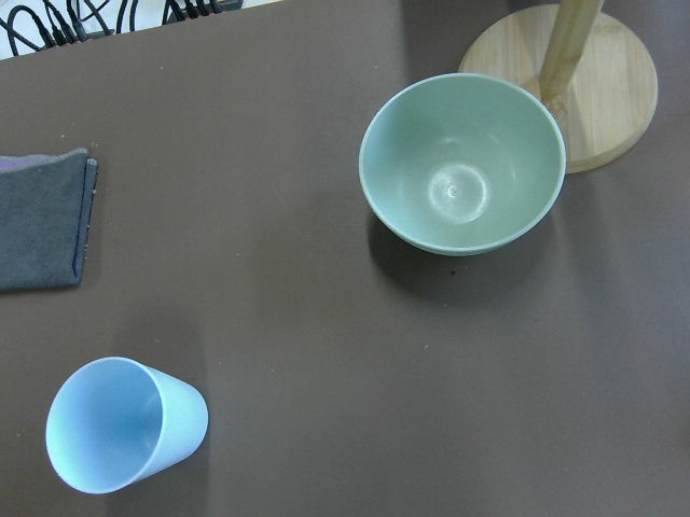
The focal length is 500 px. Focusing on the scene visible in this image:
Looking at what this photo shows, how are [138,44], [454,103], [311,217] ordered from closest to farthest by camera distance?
1. [454,103]
2. [311,217]
3. [138,44]

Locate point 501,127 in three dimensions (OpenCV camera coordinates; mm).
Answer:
(113, -94, 363)

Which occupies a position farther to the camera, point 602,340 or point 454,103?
point 454,103

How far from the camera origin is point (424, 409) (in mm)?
342

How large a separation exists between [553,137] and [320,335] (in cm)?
21.2

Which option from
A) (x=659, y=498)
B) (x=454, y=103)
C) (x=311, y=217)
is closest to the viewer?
(x=659, y=498)

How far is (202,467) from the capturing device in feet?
1.168

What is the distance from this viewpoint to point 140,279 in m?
0.410

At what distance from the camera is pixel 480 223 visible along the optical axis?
1.200 ft

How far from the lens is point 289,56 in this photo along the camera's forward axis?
453 mm

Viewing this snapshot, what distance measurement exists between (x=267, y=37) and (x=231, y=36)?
0.037 m

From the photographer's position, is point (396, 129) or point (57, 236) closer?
point (396, 129)

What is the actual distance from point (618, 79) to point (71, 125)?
47.8 centimetres

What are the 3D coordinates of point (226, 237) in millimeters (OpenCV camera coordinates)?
(-98, -16, 408)

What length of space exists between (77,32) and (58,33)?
0.072 feet

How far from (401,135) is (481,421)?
8.28 inches

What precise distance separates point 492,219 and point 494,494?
0.186 m

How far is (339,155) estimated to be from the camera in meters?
0.414

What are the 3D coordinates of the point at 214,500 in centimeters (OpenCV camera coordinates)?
(-9.2, 17.0, 34.8)

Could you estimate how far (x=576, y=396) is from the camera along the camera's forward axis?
0.329 meters

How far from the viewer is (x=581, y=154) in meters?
0.367

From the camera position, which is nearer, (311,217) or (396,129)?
(396,129)

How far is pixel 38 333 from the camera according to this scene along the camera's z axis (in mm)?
411
